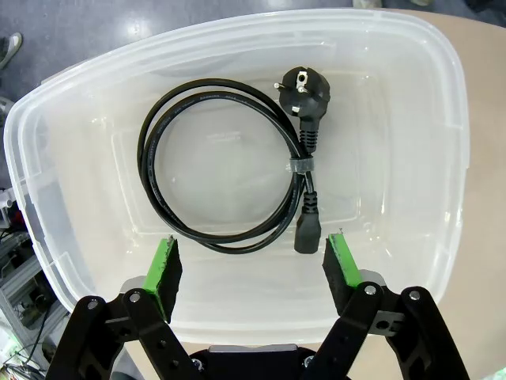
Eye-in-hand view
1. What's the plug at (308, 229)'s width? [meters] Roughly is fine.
0.02
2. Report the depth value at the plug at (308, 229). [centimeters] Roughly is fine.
25
